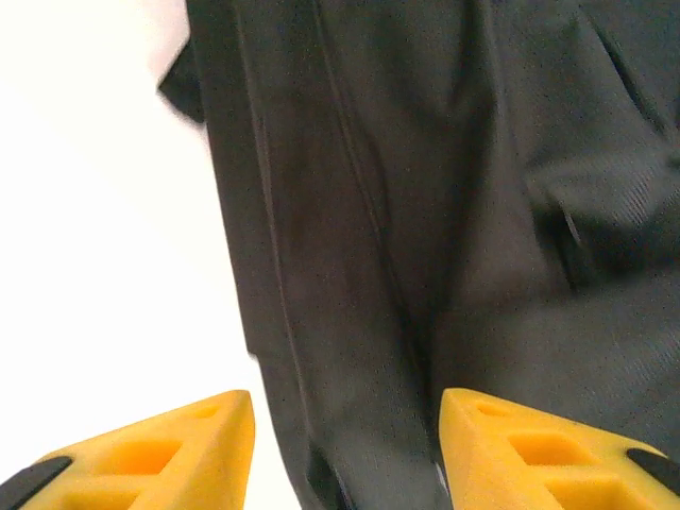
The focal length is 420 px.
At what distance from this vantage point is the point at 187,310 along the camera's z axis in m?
0.224

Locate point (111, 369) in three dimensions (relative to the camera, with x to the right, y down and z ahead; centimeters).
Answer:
(-11.8, 5.9, 21.3)

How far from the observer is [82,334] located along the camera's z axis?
208 mm

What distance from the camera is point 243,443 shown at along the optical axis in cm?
8.6

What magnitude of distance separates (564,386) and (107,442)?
132 mm

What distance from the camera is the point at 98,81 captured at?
205mm

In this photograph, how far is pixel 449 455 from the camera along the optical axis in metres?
0.088

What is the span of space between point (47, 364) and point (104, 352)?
26 mm

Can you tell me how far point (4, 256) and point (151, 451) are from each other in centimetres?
17.8

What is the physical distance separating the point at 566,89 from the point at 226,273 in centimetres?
19.5

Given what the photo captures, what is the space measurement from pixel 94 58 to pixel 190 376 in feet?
0.554

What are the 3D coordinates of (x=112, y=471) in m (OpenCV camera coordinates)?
(-0.035, 0.033, 0.063)

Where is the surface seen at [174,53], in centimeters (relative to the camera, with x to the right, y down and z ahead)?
(-8.6, -10.4, 21.5)

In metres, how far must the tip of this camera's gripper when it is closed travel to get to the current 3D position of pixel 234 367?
0.155

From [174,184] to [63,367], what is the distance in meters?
0.107

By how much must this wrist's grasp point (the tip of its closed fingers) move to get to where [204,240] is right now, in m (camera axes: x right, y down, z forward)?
(-0.075, -0.042, 0.131)

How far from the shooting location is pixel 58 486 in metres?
0.058

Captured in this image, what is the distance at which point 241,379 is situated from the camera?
235 mm

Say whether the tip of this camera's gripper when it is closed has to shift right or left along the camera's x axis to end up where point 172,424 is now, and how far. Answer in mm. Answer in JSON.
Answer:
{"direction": "left", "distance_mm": 32}

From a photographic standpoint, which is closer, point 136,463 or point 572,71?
point 136,463

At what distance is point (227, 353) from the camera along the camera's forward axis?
0.232 meters

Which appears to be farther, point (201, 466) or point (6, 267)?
point (6, 267)

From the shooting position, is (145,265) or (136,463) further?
(145,265)

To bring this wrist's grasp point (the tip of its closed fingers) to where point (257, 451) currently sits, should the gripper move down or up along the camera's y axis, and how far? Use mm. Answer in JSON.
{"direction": "down", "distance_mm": 79}

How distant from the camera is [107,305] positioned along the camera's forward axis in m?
0.211
